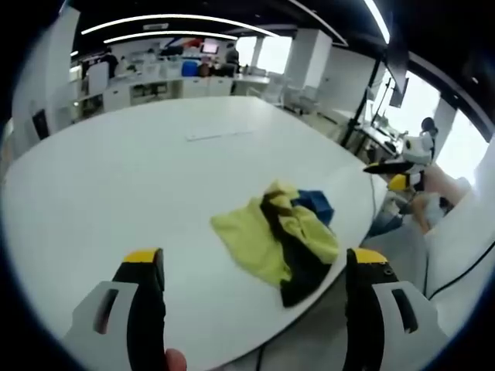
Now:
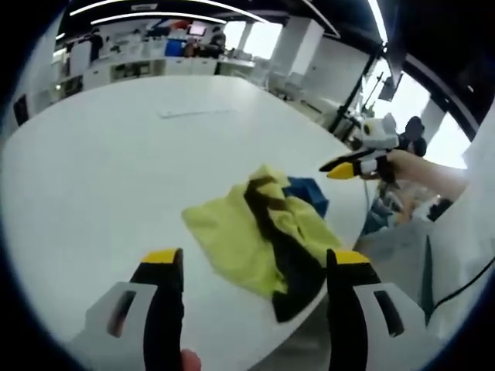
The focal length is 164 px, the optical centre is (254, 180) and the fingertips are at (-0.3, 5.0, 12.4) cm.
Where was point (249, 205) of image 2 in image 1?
[264, 213]
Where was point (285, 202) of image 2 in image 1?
[291, 211]
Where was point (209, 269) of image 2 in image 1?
[231, 263]
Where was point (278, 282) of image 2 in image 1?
[285, 273]
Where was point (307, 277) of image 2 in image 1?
[309, 269]
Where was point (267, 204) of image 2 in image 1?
[278, 212]
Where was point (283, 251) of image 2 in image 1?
[290, 249]
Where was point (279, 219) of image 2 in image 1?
[286, 223]
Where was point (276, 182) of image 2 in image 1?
[285, 194]
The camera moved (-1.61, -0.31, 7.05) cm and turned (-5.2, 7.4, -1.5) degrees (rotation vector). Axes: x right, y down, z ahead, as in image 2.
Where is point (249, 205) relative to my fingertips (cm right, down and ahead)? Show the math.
Same point in image 1: (264, 213)
Lens distortion: small
Without the rotation = (264, 213) rotated by (5.2, -7.4, 1.5) degrees = (242, 198)
Shift in x = 242 - 249 = -7 px, too small to triangulate
Depth by eye: about 27.5 cm
Right of the camera = (x - centre x) * depth / focal length = (249 - 254) * 27.5 / 164 = -0.8 cm
Down from the camera = (y - centre y) * depth / focal length = (205 - 180) * 27.5 / 164 = 4.2 cm
From the fingertips = (right, down, depth) - fingertips = (-0.8, 4.2, 27.5) - (-0.3, 5.0, 12.4) = (-0.5, -0.8, 15.1) cm
If I closed now, would that point be between the fingertips? no
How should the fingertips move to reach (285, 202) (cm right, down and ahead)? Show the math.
Same point in image 1: (291, 211)
Lens distortion: too large to triangulate
Depth by eye: about 24.1 cm
Right of the camera = (x - centre x) * depth / focal length = (285 - 254) * 24.1 / 164 = 4.6 cm
Down from the camera = (y - centre y) * depth / focal length = (202 - 180) * 24.1 / 164 = 3.2 cm
From the fingertips = (right, down, depth) - fingertips = (4.6, 3.2, 24.1) - (-0.3, 5.0, 12.4) = (4.9, -1.8, 11.7) cm
If I closed now, would that point be between the fingertips? no
